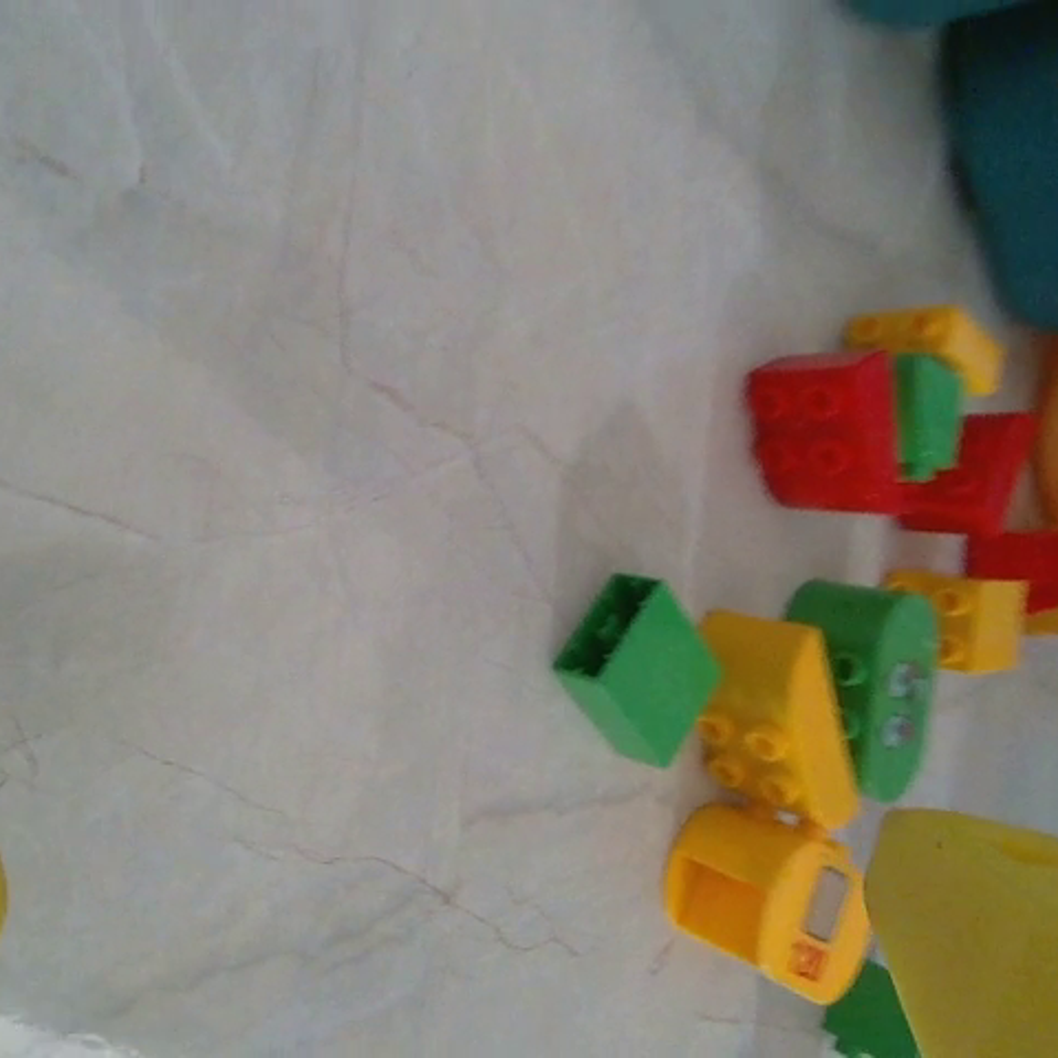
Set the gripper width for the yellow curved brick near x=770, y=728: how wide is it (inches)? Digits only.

1.4

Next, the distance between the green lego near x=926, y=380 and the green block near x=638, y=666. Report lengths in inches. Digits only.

5.0

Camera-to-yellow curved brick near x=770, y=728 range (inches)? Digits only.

8.8

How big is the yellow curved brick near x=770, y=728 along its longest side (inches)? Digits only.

2.1

